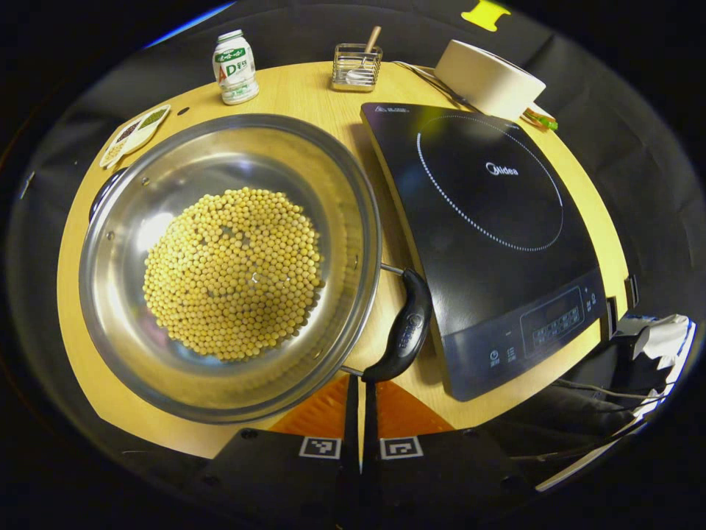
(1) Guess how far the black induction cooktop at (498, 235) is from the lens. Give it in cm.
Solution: 17.4 cm
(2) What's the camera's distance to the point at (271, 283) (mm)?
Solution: 189 mm
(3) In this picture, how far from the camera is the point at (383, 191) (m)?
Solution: 0.229 m
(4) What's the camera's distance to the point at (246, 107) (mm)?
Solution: 272 mm
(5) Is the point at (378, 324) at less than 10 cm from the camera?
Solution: no
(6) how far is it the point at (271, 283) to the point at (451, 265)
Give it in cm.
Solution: 14.6 cm
